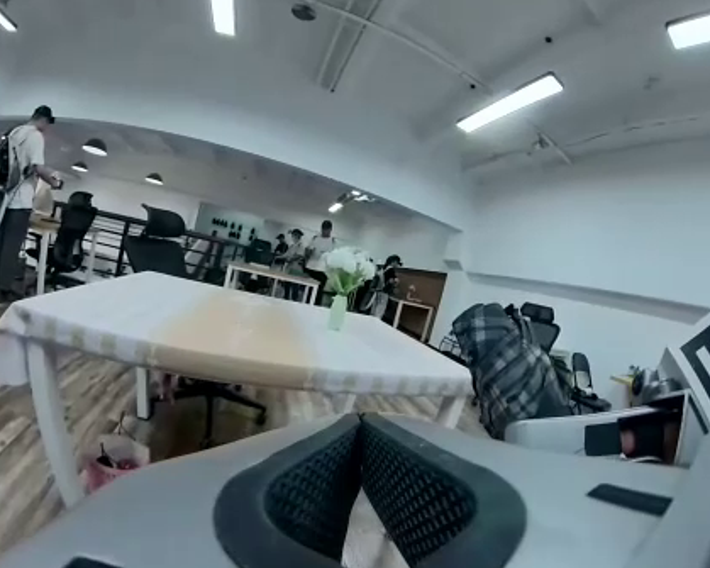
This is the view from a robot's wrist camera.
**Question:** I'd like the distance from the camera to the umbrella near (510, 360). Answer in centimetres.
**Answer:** It's about 18.1 centimetres away.

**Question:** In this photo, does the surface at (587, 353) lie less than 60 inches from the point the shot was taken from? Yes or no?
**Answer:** no

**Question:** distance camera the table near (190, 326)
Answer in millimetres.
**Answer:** Looks like 608 millimetres.

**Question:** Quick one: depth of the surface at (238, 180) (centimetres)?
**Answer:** It's about 565.8 centimetres away.

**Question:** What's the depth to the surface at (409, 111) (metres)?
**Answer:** 3.424 metres, roughly.

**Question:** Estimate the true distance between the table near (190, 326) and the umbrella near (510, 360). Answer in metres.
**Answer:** Close to 0.707 metres.

